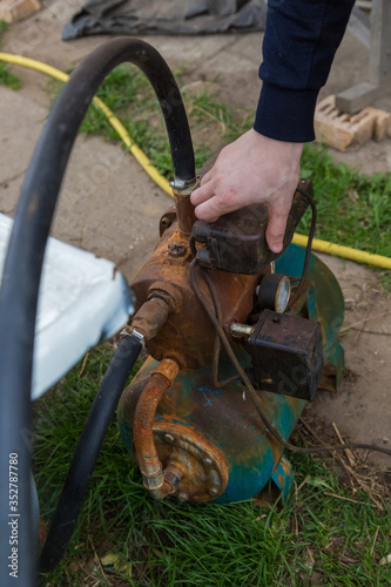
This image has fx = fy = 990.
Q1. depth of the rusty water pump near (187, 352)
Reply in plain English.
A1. That's 4.3 feet.

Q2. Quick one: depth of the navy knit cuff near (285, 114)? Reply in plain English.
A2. 3.8 feet from the camera.

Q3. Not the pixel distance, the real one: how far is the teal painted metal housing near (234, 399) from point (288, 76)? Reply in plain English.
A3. Just about 1.4 feet.

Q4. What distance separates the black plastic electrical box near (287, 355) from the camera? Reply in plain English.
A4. Looks like 4.0 feet.

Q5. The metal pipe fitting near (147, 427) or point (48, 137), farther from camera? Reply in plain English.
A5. That would be the metal pipe fitting near (147, 427).

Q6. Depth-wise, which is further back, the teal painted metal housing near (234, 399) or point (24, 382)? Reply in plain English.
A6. The teal painted metal housing near (234, 399) sits farther back.

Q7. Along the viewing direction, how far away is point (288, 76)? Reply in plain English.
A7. 3.8 feet from the camera.

